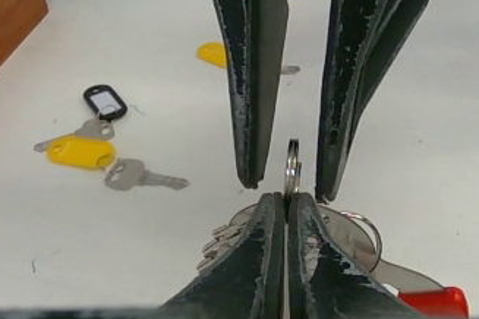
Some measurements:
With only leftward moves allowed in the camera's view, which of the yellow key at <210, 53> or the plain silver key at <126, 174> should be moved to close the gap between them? the yellow key
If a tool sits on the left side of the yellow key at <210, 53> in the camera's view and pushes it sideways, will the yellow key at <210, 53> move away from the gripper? no
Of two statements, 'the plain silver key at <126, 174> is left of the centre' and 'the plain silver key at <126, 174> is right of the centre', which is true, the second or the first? the first
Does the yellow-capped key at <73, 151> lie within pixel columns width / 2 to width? no
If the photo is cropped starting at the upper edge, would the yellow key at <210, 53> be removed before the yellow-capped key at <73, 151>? yes
